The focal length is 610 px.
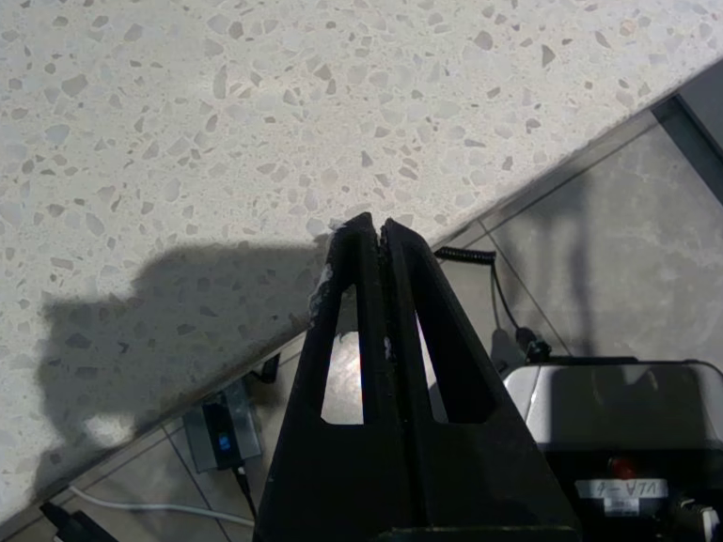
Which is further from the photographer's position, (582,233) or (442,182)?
(582,233)

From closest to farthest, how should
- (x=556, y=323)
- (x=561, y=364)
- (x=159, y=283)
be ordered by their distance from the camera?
(x=159, y=283) → (x=561, y=364) → (x=556, y=323)

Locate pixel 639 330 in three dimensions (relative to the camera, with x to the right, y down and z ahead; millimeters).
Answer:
(459, 97, 1019)

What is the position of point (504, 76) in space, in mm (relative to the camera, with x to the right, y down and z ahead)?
(34, -47, 146)

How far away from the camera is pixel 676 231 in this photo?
1.04m

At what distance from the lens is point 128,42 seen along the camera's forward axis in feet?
0.45

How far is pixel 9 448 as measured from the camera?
0.13 meters

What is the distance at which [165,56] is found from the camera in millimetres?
139

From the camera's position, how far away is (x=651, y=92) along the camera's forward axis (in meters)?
0.15

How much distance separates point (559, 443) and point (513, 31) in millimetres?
674

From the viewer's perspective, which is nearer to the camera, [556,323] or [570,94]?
[570,94]

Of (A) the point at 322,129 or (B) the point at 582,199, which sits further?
(B) the point at 582,199

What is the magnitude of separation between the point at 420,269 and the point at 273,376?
873 millimetres

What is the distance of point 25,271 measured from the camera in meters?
0.13

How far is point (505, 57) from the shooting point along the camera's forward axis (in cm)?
14.6

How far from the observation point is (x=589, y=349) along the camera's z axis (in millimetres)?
1009

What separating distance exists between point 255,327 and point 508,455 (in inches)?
2.73

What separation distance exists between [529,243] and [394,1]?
92.2 centimetres

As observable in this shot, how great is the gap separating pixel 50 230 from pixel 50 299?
1.6cm

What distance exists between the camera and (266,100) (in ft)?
0.46

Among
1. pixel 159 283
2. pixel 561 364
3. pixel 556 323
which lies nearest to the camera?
pixel 159 283

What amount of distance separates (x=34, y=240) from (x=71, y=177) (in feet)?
0.06

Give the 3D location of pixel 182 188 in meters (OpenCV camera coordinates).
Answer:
(-0.041, -0.019, 0.136)
